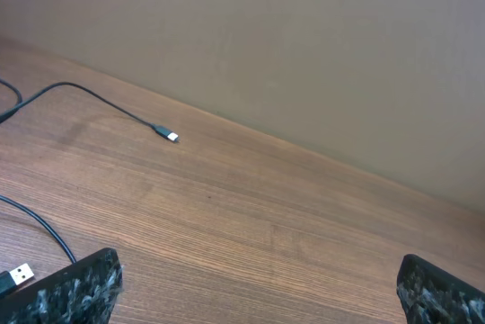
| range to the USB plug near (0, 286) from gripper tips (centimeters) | 22.8 |
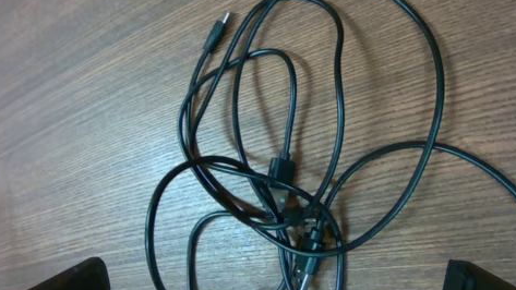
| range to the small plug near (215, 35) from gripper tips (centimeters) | 17.5 |
